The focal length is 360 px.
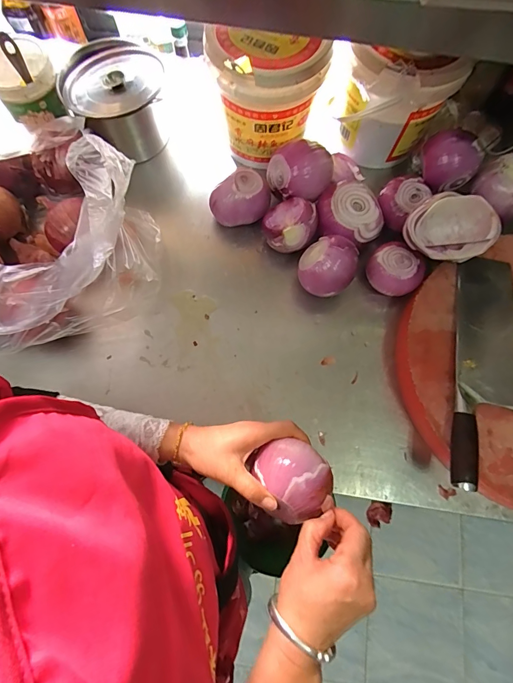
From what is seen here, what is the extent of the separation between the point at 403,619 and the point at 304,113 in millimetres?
1414

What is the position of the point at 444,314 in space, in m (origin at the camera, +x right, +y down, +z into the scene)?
(0.273, -0.039, 0.533)

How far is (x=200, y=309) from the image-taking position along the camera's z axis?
57.8 centimetres

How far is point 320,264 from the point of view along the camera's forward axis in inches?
20.80

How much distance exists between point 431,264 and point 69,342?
0.578 m

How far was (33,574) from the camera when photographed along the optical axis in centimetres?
14.9

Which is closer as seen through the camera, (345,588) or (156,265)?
(345,588)

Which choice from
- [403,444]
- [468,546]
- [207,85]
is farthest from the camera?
[468,546]

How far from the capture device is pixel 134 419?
0.377 metres

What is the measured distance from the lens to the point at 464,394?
19.23 inches

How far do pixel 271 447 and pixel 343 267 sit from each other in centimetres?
28.6

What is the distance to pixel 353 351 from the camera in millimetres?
570

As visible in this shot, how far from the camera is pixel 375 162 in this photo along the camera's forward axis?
0.664 meters

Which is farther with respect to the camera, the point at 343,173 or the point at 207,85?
the point at 207,85

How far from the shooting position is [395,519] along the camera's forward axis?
120.7 cm

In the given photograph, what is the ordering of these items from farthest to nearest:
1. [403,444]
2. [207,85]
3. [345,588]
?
[207,85]
[403,444]
[345,588]

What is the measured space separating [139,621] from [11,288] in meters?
0.352

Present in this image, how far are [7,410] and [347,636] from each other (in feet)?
4.475

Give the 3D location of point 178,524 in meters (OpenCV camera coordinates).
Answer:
(-0.061, 0.141, 0.278)

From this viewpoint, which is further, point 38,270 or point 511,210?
point 511,210

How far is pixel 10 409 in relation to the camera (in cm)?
19.2

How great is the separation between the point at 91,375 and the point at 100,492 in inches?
14.97

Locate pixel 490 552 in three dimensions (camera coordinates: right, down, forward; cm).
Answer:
(74.3, 67.1, 117.8)
